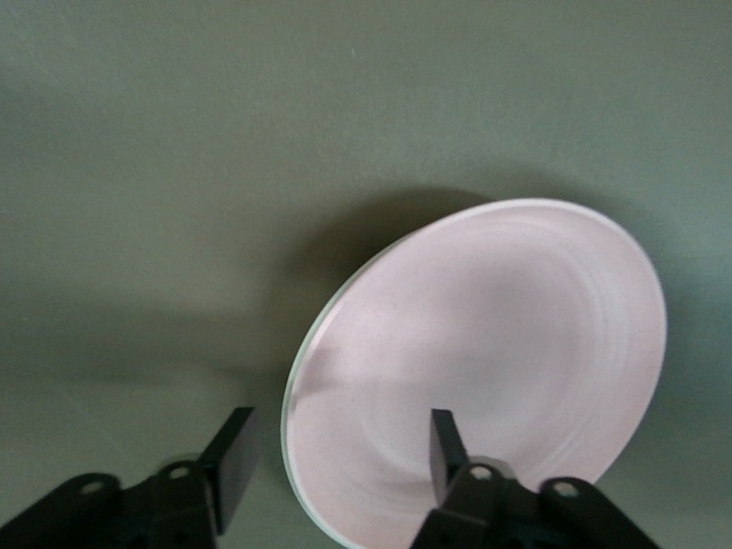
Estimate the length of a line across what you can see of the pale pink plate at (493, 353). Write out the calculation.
Real span ≈ 18.9 cm
Opposite edges: (281, 433), (663, 299)
Span in the image = √((663 − 281)² + (433 − 299)²) = 405 px
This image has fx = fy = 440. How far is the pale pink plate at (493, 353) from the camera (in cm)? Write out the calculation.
Depth = focal length × real span / span in the image = 440 × 18.9 / 405 = 20.5 cm
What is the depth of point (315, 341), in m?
0.17
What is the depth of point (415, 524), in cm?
22.9
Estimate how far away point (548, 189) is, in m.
0.22
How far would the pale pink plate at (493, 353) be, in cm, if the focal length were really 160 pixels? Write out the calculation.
Depth = focal length × real span / span in the image = 160 × 18.9 / 405 = 7.5 cm
